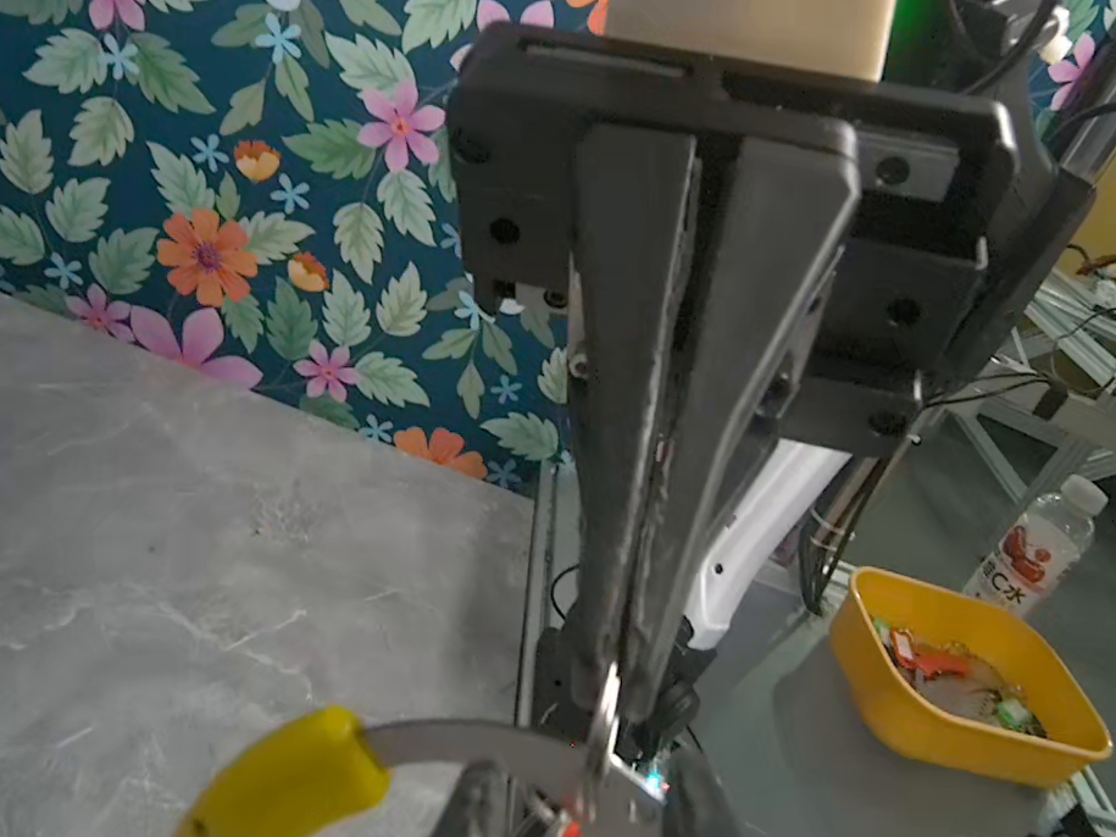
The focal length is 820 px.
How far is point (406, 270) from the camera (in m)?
0.754
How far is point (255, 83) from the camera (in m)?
0.686
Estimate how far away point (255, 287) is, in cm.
76.2
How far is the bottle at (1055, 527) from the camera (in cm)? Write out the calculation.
Real span ≈ 15.7 cm
Opposite edges: (994, 605), (1092, 483)
Span in the image = √((1092 - 994)² + (605 - 483)²) = 156 px
Depth = focal length · real span / span in the image = 820 · 15.7 / 156 = 82.5 cm
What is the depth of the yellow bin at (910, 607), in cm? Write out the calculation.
Real span ≈ 26.0 cm
Opposite edges: (831, 644), (1105, 727)
Span in the image = √((1105 - 831)² + (727 - 644)²) = 286 px
Depth = focal length · real span / span in the image = 820 · 26.0 / 286 = 74.5 cm
